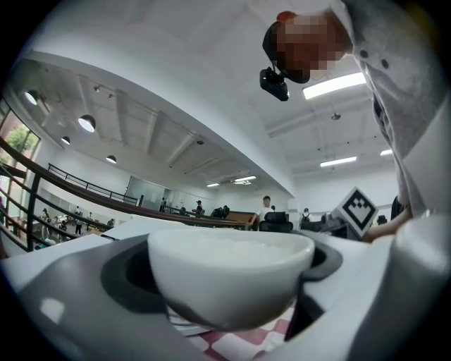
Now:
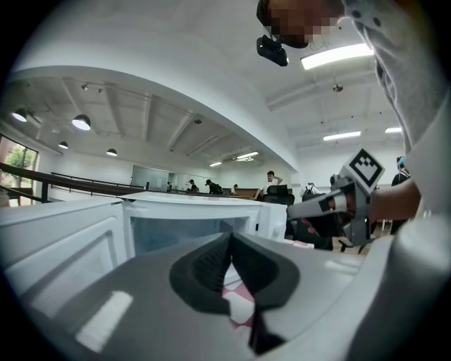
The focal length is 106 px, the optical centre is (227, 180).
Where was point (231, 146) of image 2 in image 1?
[230, 169]
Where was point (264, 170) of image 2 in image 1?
[261, 194]
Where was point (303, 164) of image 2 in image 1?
[300, 190]
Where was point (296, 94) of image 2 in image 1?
[295, 122]
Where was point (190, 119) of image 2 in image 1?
[193, 139]
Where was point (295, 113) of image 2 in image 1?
[293, 140]
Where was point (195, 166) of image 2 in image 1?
[192, 185]
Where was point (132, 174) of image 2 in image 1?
[127, 184]
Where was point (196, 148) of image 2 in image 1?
[195, 167]
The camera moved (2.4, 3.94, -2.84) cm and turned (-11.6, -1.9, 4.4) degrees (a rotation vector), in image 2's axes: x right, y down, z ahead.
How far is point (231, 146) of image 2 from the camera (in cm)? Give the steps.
In image 1: (230, 169)
Lens distortion: small
Corrected for the turn = (230, 169) rotated by (11.6, 1.9, -4.4) degrees = (232, 146)
Shift in x = 232 - 231 = 1 px, too small to triangulate
Depth by eye ≈ 536.7 cm
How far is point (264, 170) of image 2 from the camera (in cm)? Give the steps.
In image 1: (261, 194)
Lens distortion: small
Corrected for the turn = (261, 194) rotated by (11.6, 1.9, -4.4) degrees = (265, 170)
Shift in x = 265 - 264 = 1 px, too small to triangulate
Depth by eye ≈ 546.8 cm
